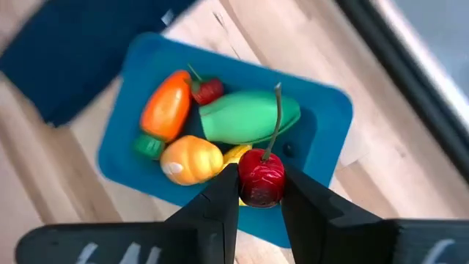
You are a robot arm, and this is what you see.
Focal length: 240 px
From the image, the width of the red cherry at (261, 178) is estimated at 1.7 cm.
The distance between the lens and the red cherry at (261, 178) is 9.0 cm.
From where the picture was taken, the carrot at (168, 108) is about 22.7 cm away.
